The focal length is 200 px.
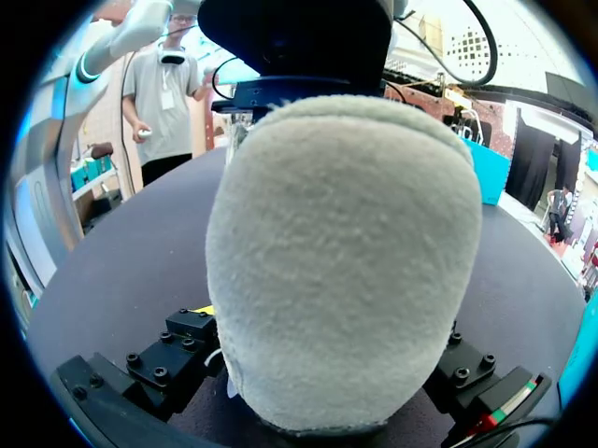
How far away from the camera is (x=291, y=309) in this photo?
0.039 metres

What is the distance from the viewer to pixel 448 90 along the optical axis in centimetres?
355.0

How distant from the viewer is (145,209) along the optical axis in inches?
10.06

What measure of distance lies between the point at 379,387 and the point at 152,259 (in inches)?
8.84

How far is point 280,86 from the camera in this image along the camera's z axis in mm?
93

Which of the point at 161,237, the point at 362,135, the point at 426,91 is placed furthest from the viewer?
the point at 426,91

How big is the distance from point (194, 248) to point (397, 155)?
0.206 metres

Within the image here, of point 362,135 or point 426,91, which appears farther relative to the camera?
point 426,91

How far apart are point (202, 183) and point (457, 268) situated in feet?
1.401

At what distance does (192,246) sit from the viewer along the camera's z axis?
184mm

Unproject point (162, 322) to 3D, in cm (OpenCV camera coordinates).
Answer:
(-11.3, 7.0, 10.4)

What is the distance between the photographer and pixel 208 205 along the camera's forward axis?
0.267m

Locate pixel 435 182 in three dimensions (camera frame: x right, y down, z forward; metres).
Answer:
(0.026, -0.010, 0.035)

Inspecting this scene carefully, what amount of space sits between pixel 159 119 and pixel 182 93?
0.716 ft

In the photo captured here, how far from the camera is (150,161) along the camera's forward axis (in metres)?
0.673

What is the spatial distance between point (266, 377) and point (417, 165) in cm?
6.3

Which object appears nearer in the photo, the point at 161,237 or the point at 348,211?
the point at 348,211

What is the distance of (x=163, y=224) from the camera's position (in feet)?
0.715

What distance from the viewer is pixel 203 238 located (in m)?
0.198

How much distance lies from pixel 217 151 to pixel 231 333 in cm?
80.7

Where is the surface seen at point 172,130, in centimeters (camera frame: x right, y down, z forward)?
(-72.5, -51.7, 73.3)

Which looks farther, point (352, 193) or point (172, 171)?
point (172, 171)

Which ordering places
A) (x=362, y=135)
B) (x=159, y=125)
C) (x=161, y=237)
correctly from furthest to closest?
(x=159, y=125), (x=161, y=237), (x=362, y=135)
